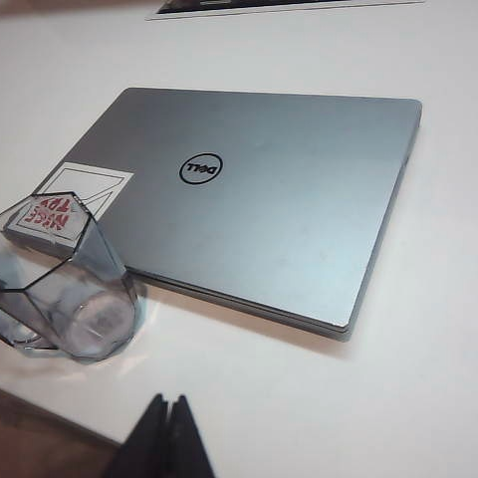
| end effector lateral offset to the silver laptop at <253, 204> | Right 3.5cm |
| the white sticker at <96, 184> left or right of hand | Left |
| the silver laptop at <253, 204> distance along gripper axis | 25.7cm |
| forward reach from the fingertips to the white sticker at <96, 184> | 32.7cm |
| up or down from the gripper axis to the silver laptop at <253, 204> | Down |
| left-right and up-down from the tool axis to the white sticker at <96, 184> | Left 10.9cm; down 9.9cm |
